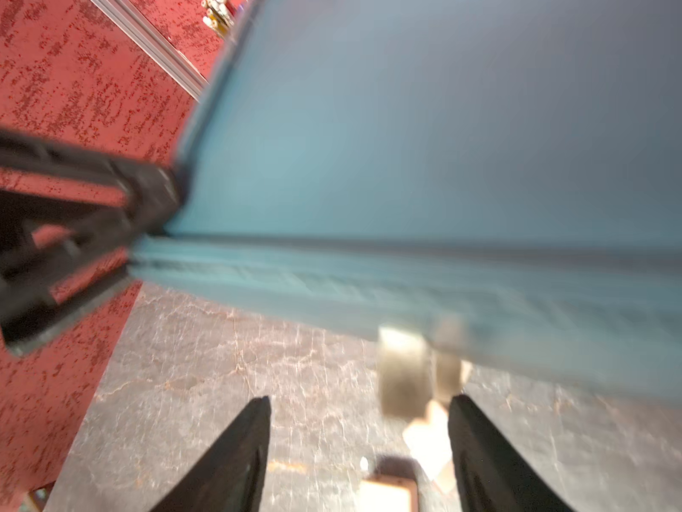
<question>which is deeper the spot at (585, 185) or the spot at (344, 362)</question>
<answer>spot at (344, 362)</answer>
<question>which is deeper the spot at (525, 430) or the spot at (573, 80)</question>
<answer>spot at (525, 430)</answer>
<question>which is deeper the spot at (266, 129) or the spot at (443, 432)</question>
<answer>spot at (443, 432)</answer>
